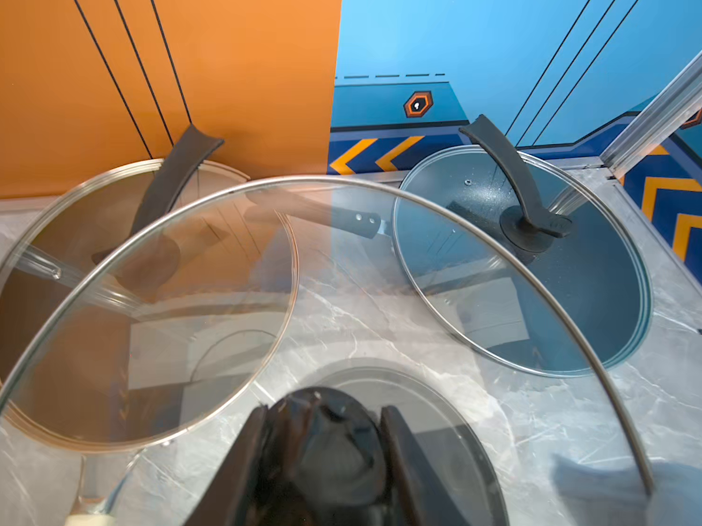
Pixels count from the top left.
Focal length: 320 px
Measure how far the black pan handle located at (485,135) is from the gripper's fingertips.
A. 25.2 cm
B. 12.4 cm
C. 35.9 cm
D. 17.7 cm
C
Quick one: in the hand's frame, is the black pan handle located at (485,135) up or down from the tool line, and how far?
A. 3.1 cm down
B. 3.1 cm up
B
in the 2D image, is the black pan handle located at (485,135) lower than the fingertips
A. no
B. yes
A
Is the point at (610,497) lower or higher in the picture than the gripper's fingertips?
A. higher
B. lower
B
